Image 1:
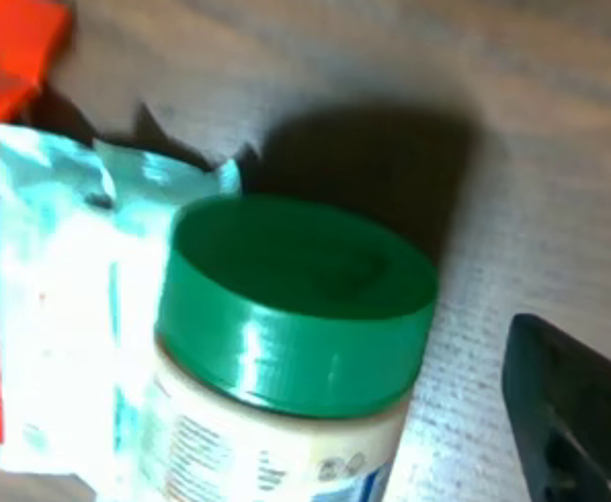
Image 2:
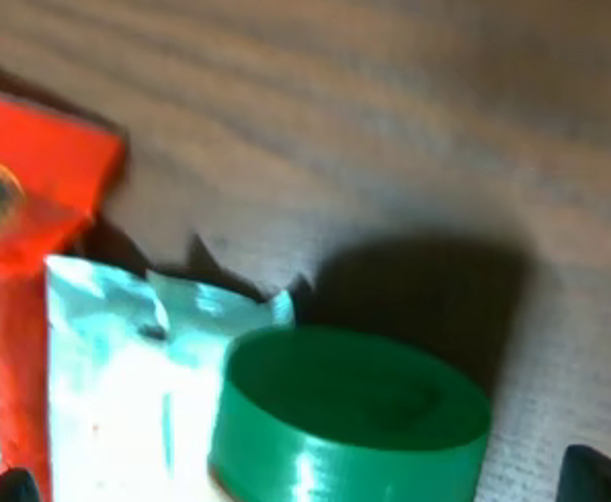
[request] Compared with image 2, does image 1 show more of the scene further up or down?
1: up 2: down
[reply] 2
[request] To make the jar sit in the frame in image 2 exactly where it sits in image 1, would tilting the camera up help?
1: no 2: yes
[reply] 1
